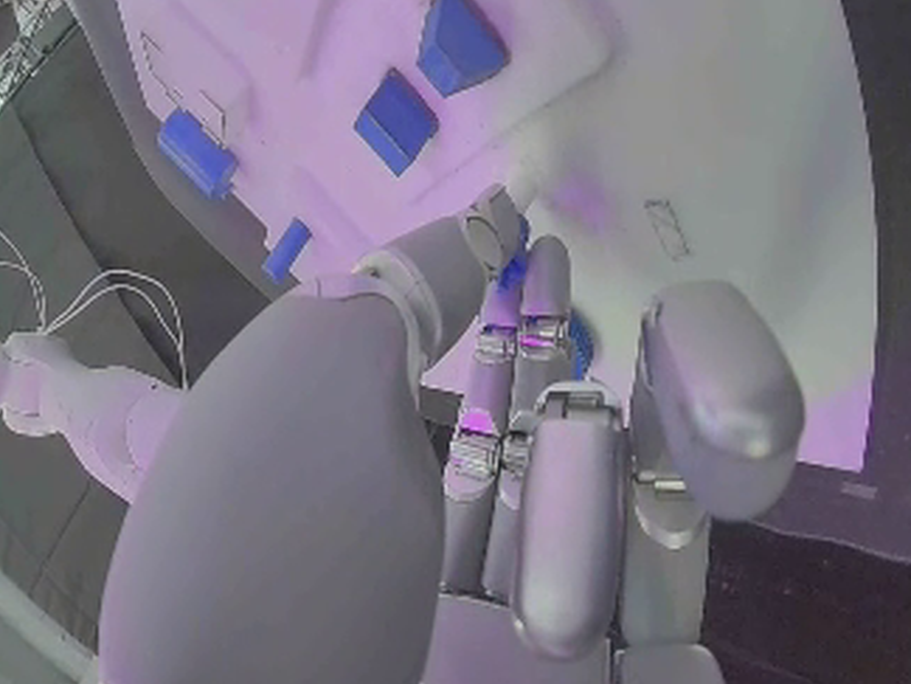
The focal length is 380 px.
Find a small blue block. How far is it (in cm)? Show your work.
Position in the image: (395, 122)
Edge pixels: (371, 97), (421, 147)
Apparent size = sqrt((421 - 371)^2 + (147 - 97)^2) = 71 px
Physical size ≈ 2.0 cm
Depth = focal length * physical size / apparent size = 380 * 2.0 / 71 = 10.7 cm
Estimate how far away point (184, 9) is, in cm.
14.3
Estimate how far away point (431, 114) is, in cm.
11.4
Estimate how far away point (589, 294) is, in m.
0.14
